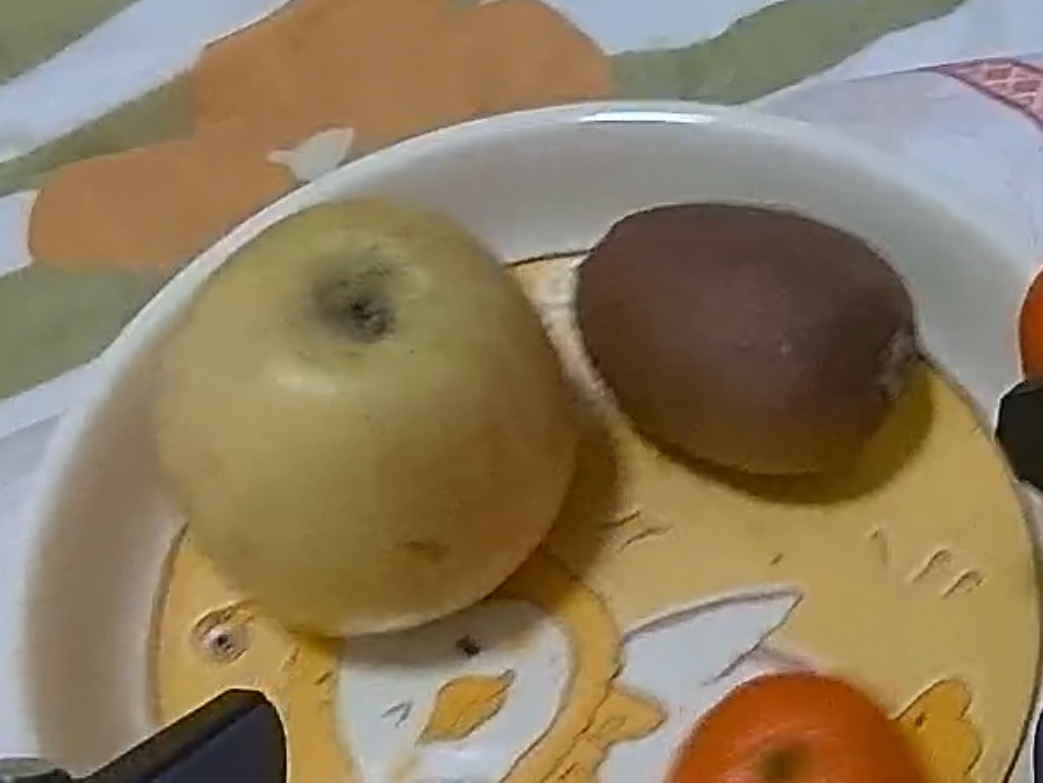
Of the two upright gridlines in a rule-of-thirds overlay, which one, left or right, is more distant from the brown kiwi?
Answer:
Left.
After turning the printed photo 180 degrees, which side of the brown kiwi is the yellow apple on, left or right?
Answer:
Right.
